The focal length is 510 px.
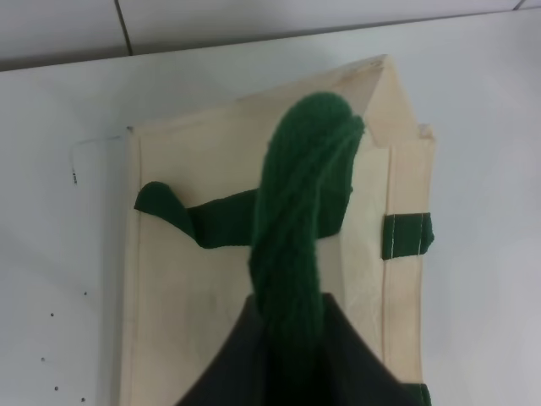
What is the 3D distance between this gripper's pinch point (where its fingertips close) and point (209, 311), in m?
0.322

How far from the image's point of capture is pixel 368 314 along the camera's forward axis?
17.20 inches

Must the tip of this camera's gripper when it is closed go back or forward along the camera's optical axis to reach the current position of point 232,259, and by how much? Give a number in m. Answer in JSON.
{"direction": "forward", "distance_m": 0.318}

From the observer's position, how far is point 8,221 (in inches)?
17.69

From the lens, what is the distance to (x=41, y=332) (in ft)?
1.424

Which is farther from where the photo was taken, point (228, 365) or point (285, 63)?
point (285, 63)

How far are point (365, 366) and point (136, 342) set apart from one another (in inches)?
15.11

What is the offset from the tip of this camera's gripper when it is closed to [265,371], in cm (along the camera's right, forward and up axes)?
(-0.5, -3.5, 0.1)

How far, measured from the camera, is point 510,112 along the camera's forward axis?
524 mm

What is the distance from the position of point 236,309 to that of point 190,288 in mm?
44

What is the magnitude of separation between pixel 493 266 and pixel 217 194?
26.5 cm

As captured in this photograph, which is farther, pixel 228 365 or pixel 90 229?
pixel 90 229

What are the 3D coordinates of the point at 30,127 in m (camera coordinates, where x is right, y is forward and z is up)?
(-0.222, 0.469, 0.071)

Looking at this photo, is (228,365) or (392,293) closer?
(228,365)

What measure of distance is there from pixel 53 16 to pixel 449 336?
0.451 metres

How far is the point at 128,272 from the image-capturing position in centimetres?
45.0

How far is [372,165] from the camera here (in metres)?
0.459

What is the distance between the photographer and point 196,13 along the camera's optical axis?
1.578 feet

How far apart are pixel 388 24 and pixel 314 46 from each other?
0.088m

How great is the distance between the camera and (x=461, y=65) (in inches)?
20.87

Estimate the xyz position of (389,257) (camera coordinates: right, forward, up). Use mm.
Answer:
(101, 454, -45)

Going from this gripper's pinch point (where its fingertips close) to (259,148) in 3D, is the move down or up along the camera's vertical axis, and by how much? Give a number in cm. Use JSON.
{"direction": "up", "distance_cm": 8.1}

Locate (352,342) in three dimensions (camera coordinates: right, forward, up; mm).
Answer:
(15, 98, -26)

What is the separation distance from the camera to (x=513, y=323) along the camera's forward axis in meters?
0.475

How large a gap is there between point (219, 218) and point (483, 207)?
0.836 feet
